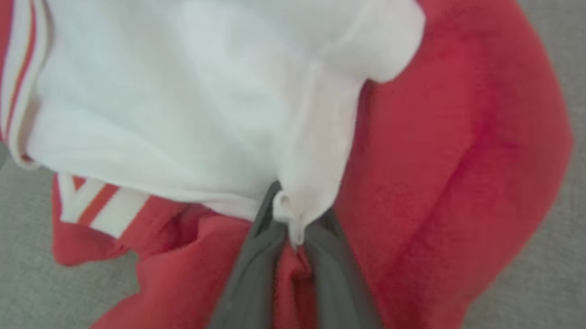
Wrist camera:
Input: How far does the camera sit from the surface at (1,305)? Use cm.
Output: The surface at (1,305) sits about 10.4 centimetres away.
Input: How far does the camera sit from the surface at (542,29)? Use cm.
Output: The surface at (542,29) sits about 13.4 centimetres away.
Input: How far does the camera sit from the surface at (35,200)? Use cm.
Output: The surface at (35,200) sits about 12.1 centimetres away.
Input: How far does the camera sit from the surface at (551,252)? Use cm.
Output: The surface at (551,252) sits about 9.5 centimetres away.
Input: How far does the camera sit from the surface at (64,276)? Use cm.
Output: The surface at (64,276) sits about 10.6 centimetres away.
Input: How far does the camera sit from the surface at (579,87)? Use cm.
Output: The surface at (579,87) sits about 12.0 centimetres away.
